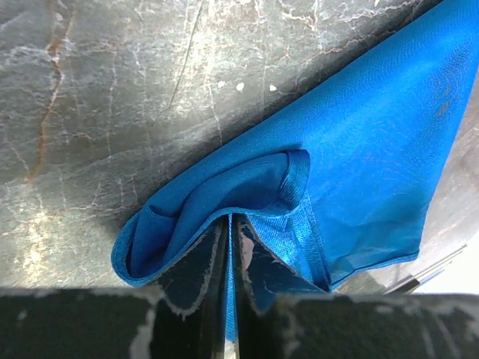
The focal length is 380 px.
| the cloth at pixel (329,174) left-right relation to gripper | right |
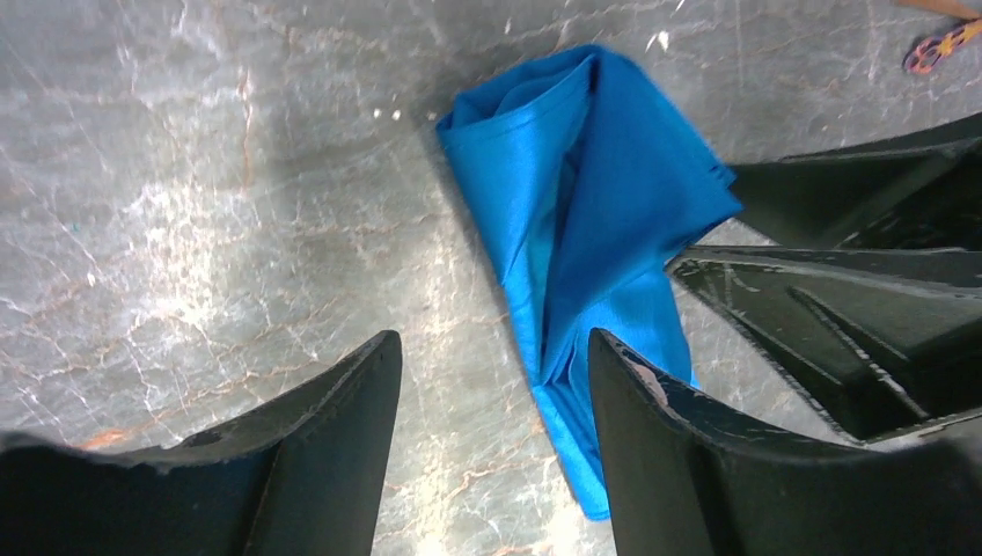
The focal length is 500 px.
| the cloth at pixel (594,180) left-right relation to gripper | right |
